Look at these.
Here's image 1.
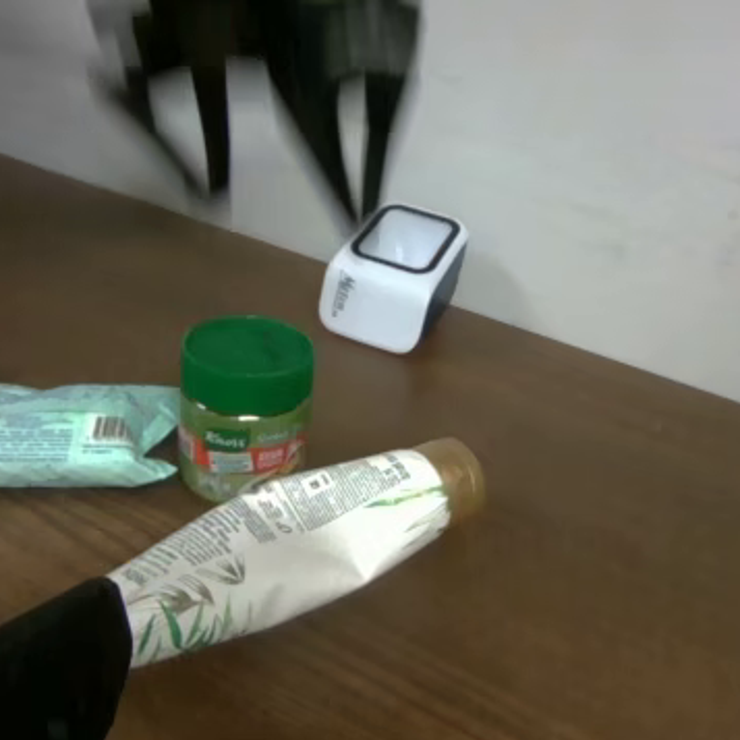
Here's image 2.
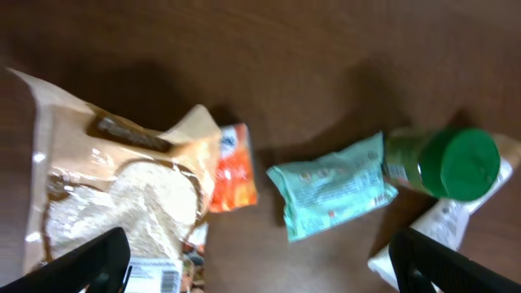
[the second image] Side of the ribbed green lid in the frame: right.
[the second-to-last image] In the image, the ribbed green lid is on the left.
